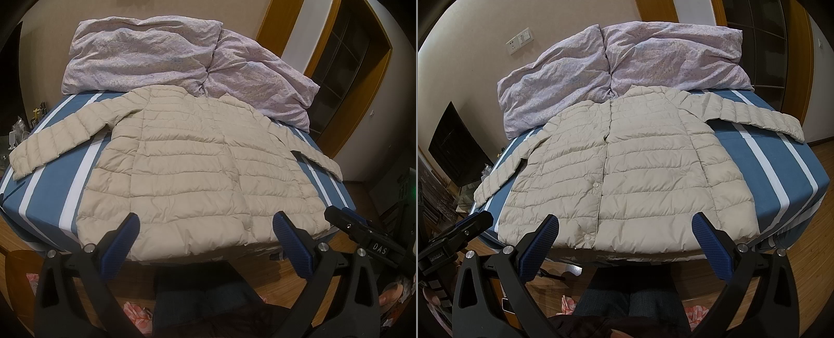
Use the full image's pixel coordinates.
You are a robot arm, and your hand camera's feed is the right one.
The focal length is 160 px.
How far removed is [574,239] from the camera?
211mm

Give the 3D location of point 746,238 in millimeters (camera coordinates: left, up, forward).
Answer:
(-168, -97, 160)

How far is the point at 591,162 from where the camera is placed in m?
0.329

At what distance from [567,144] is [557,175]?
0.114 m

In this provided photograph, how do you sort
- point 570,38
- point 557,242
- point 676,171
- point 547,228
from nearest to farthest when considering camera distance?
1. point 547,228
2. point 557,242
3. point 676,171
4. point 570,38

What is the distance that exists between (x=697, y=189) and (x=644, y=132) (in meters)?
0.179

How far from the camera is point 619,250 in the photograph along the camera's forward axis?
0.202 metres

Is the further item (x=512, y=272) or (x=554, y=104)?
(x=554, y=104)

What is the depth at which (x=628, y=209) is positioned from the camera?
243mm

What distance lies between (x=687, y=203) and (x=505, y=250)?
0.744 feet

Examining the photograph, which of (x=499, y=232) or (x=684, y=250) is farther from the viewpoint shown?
(x=499, y=232)

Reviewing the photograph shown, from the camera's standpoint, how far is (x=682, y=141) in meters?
0.312

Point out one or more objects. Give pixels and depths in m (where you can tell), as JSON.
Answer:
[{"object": "jacket", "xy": [626, 166], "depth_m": 0.303}, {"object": "heaped quilt", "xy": [626, 68], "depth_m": 0.531}, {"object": "bed", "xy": [782, 161]}]

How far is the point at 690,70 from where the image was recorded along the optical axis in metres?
0.460

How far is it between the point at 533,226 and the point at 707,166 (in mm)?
346

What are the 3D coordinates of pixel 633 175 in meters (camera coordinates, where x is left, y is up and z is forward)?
(-0.014, -0.012, 0.284)

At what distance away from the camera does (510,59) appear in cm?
54.2

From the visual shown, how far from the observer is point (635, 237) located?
0.677 feet
